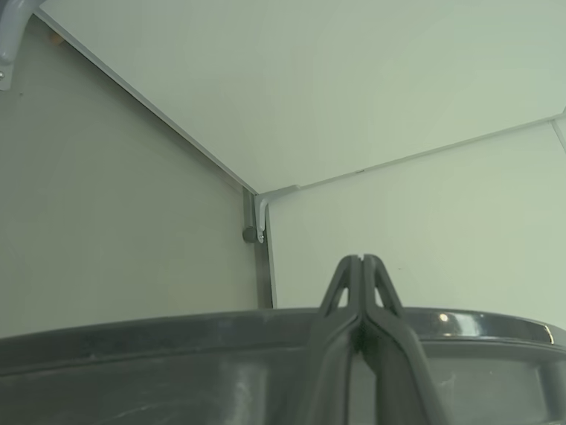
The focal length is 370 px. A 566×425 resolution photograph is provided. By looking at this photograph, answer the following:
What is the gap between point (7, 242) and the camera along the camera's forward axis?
707mm

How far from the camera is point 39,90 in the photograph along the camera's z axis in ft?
2.775

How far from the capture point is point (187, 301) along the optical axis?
0.985 m

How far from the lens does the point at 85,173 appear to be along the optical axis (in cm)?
91.5

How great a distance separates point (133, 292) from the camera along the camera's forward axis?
0.954 m

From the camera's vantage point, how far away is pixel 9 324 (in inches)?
26.10

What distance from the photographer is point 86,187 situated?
0.906m

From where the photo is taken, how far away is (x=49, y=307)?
0.740 m

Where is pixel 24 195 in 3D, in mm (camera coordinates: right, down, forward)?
(-476, -32, 766)

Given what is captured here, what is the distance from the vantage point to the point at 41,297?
73.0 cm

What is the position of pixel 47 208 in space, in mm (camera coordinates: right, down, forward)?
(-459, -9, 807)

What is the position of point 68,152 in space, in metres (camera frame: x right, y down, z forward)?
(-0.459, -0.130, 0.880)
